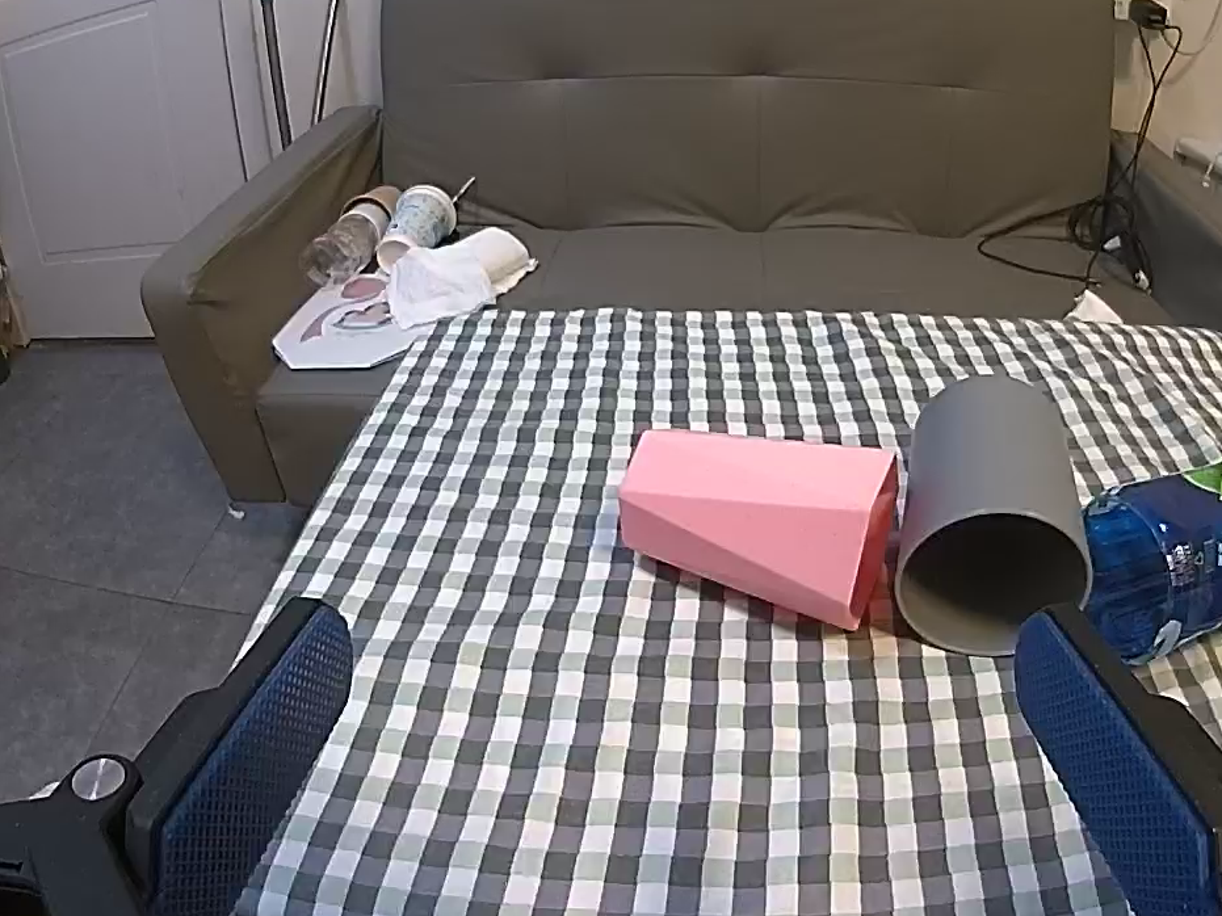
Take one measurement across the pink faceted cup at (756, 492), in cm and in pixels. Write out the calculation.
Physical span ≈ 5.7 cm
Opposite edges: (743, 592), (764, 438)
Span in the image = √((764 − 743)² + (592 − 438)²) = 155 px
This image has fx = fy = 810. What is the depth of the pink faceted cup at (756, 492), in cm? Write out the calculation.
Distance from the camera = focal length × physical span / span in the image = 810 × 5.7 / 155 = 29.8 cm
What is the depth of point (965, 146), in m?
1.150
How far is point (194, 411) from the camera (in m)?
0.845
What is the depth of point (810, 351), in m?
0.474
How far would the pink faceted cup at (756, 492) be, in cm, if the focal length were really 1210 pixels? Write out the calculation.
Distance from the camera = focal length × physical span / span in the image = 1210 × 5.7 / 155 = 44.5 cm
